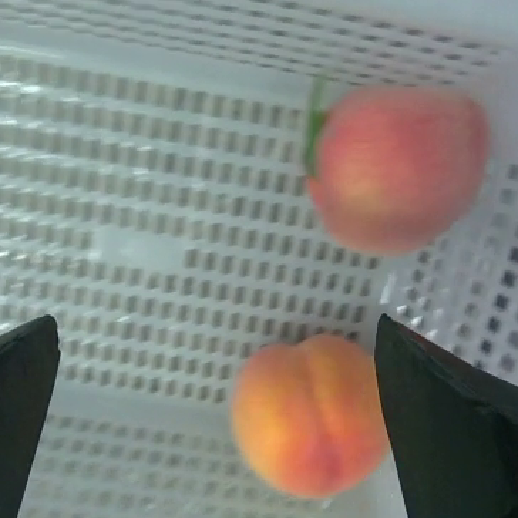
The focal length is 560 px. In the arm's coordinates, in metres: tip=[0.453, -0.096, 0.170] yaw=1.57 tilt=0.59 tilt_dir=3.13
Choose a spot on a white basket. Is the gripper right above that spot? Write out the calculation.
White basket: at (27, 121)
Spot straight below the gripper: (223, 217)
Error right in the image ≈ -0.095 m
Error up in the image ≈ 0.049 m
Image right, in the arm's axes = (cos(yaw), sin(yaw)) = (cos(1.57), sin(1.57)) = (0.001, 1.000)
Image up, in the arm's axes = (-sin(yaw), cos(yaw)) = (-1.000, 0.001)
Move = error right · image right + error up · image up = -0.095 · (0.001, 1.000) + 0.049 · (-1.000, 0.001) = (-0.049, -0.095) m
Goal = tip + move = (0.453, -0.096) + (-0.049, -0.095) = (0.404, -0.191) m
Distance to move = √((-0.049)² + (-0.095)²) = 0.107 m
Lined up (within 0.02 m)? 0.107 ≥ 0.02, so no
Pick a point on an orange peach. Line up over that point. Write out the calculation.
Orange peach: at (309, 427)
Spot straight below the gripper: (223, 217)
Error right in the image ≈ 0.039 m
Error up in the image ≈ -0.081 m
Image right, in the arm's axes = (cos(yaw), sin(yaw)) = (cos(1.57), sin(1.57)) = (0.001, 1.000)
Image up, in the arm's axes = (-sin(yaw), cos(yaw)) = (-1.000, 0.001)
Move = error right · image right + error up · image up = 0.039 · (0.001, 1.000) + (-0.081) · (-1.000, 0.001) = (0.081, 0.039) m
Goal = tip + move = (0.453, -0.096) + (0.081, 0.039) = (0.534, -0.057) m
Distance to move = √(0.081² + 0.039²) = 0.090 m
Lined up already (within 0.02 m)? 0.090 ≥ 0.02, so no
